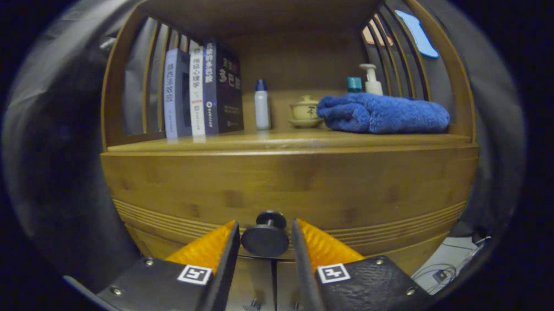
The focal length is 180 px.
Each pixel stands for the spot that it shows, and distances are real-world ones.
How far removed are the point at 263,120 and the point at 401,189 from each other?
33.3cm

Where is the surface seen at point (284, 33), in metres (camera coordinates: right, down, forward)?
(0.031, -0.440, 0.435)

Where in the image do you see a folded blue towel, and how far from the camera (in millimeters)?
[384,113], 167 millimeters

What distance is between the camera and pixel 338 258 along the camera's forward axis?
0.269 ft

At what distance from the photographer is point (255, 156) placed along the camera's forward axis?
0.16 m

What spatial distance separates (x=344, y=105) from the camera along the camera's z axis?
0.21 m

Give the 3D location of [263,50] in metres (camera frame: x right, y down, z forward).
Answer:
(-0.035, -0.365, 0.456)

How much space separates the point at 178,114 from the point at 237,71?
0.23 m

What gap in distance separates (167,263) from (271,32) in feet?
2.08

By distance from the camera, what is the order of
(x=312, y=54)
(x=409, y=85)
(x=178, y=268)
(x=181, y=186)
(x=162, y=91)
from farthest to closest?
(x=312, y=54) > (x=162, y=91) > (x=409, y=85) > (x=181, y=186) > (x=178, y=268)

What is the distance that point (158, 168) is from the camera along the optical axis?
0.569ft

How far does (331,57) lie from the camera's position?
17.36 inches

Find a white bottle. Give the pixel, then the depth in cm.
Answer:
(261, 105), 39.8 cm

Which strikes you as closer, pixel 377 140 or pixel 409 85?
pixel 377 140

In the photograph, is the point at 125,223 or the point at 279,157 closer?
the point at 279,157

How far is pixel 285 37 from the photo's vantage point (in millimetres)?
439

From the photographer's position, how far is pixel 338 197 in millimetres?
157

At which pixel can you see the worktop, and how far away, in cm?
(291,140), 16.1 cm

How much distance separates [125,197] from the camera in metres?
0.19

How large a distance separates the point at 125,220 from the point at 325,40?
0.71 m

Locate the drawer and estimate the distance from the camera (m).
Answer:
(291, 185), 0.161 m
